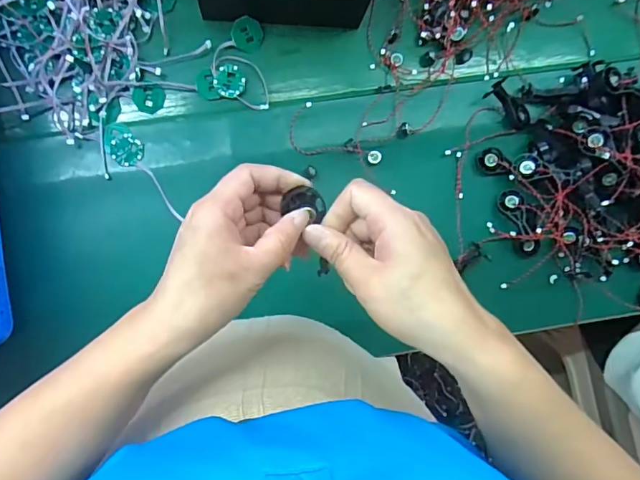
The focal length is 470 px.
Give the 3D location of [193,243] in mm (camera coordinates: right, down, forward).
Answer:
(-71, 2, 256)

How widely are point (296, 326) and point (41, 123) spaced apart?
380 millimetres

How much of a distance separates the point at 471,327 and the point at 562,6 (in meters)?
0.497

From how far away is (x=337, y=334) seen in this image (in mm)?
403

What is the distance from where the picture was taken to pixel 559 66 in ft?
1.868

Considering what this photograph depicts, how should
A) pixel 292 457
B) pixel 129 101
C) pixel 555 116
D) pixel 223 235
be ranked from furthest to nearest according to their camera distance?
pixel 555 116 > pixel 129 101 > pixel 223 235 > pixel 292 457

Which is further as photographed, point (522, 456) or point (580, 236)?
point (580, 236)

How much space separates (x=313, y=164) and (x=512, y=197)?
229 mm

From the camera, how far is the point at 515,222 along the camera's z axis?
0.552 m

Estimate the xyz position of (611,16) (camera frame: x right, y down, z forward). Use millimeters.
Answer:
(345, -267, 591)

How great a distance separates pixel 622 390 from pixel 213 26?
2.613 ft

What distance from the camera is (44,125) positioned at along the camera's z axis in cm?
51.2

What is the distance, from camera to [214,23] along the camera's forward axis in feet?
1.767

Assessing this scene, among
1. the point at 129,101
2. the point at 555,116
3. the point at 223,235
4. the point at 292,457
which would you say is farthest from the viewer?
the point at 555,116

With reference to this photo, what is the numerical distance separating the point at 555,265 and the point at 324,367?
1.201ft

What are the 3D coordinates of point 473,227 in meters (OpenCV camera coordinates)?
(0.173, -0.014, 0.553)

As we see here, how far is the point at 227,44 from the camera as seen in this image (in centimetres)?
51.8

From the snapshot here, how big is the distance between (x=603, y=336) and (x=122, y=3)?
2.828ft

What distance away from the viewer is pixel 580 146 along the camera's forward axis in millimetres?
537

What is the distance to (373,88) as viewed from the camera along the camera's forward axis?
0.547 m

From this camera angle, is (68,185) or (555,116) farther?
(555,116)

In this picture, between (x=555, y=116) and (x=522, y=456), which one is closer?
(x=522, y=456)

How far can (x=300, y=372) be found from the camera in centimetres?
32.5
